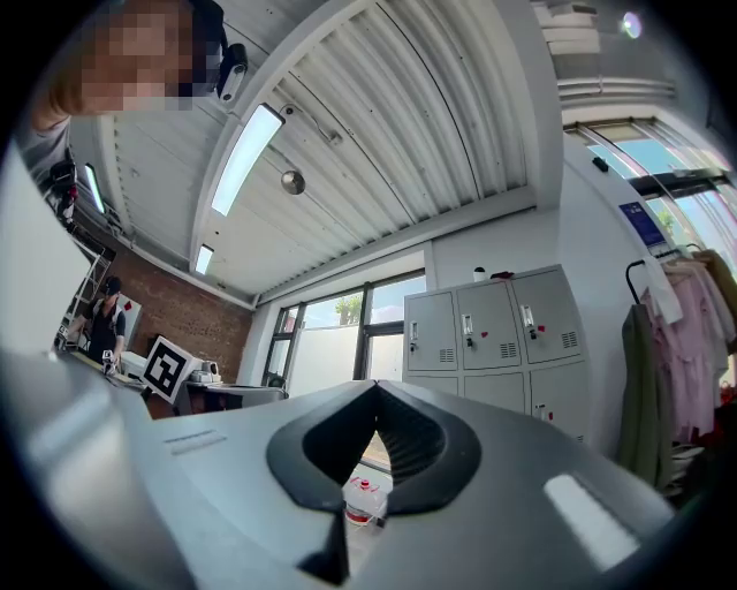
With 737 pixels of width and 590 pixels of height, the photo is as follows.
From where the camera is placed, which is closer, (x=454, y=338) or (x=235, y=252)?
(x=454, y=338)

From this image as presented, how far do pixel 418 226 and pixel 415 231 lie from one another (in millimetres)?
67

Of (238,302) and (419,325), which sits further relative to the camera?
(238,302)

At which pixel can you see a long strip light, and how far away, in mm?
(244, 157), 923 mm

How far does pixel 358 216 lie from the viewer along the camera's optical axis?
186.3 centimetres

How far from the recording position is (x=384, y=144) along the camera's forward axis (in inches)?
46.01

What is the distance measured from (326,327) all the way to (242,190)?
2294 mm

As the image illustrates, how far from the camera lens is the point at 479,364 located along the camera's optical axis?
688 mm

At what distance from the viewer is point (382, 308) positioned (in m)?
2.259

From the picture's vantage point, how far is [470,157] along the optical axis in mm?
1123

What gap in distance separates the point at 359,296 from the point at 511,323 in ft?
6.942

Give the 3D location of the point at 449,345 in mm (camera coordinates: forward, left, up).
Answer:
(813, -405, -268)

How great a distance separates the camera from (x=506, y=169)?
1.119 meters

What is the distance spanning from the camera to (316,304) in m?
3.332

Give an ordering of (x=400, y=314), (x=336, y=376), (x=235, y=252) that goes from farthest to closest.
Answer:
(x=235, y=252), (x=336, y=376), (x=400, y=314)

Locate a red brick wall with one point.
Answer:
(195,310)

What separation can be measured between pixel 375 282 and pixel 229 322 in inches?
172.10

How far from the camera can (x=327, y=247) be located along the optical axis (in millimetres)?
2414

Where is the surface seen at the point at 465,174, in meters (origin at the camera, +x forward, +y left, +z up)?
(1.276, -0.868, 1.061)
